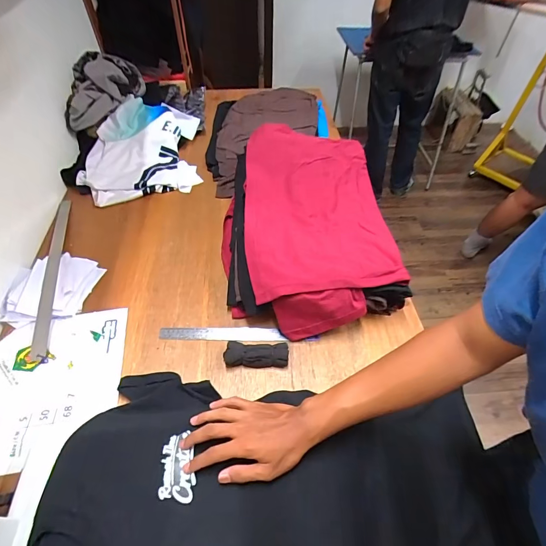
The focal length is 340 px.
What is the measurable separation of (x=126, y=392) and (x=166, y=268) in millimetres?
306

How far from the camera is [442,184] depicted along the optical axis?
2539mm

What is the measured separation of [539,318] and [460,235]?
2.07m

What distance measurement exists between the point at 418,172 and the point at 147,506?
100.84 inches

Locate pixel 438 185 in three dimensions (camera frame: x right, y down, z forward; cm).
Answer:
(123.3, -65.1, 250.2)

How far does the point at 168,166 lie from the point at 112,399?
71.1cm

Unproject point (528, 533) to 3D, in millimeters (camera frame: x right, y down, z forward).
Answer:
(420, 428, 552)

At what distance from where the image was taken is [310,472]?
0.48 metres

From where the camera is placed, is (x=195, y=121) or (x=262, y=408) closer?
(x=262, y=408)

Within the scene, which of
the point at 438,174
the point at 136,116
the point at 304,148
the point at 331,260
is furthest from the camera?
the point at 438,174

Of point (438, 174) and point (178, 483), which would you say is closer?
point (178, 483)

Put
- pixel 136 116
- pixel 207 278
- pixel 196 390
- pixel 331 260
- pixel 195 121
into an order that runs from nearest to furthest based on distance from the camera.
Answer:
pixel 196 390, pixel 331 260, pixel 207 278, pixel 136 116, pixel 195 121

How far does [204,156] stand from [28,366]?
2.490 ft

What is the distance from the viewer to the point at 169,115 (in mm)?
1107

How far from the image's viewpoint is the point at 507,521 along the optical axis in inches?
21.84

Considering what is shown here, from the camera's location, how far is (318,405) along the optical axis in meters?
0.47

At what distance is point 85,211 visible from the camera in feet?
3.08

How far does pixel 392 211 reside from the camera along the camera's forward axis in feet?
7.20

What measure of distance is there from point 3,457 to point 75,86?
39.46 inches

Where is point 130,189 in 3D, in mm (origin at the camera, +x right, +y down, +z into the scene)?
(-413, -241, 973)

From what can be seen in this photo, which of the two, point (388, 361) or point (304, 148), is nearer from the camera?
point (388, 361)

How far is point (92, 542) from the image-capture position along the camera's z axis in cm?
41.4

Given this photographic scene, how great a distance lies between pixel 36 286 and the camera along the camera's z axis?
0.74m
